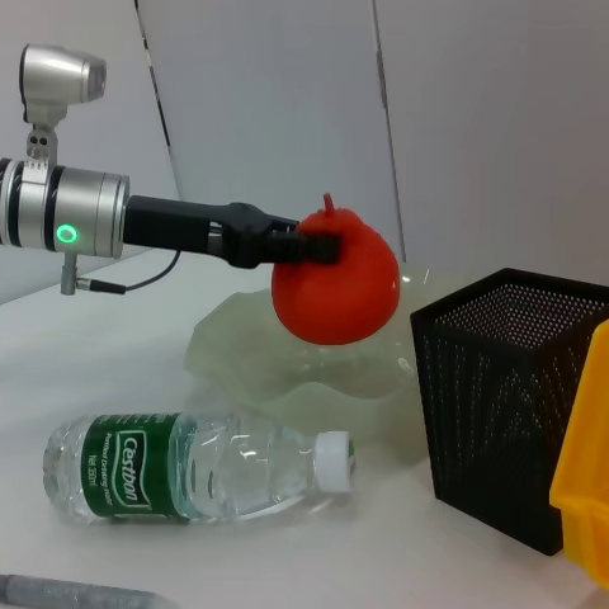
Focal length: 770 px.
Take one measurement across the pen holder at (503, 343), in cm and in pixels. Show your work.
True size ~ 12.9 cm
Opposite edges: (469, 514), (519, 271)
Size in pixels = sqrt((519 - 469)**2 + (514 - 271)**2) = 248 px
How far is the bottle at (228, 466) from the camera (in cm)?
44.5
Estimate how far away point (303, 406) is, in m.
0.496
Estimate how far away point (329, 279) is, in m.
0.465
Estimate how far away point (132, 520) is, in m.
0.461
